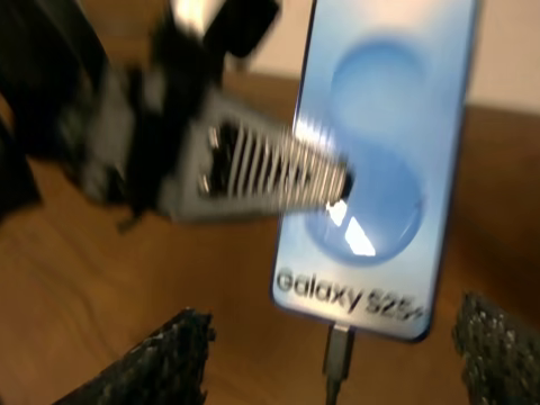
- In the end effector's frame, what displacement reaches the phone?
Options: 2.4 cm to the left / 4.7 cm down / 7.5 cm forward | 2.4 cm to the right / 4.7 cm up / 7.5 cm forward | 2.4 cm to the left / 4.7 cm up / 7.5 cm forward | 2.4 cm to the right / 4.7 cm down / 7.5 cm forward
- 2.4 cm to the right / 4.7 cm up / 7.5 cm forward
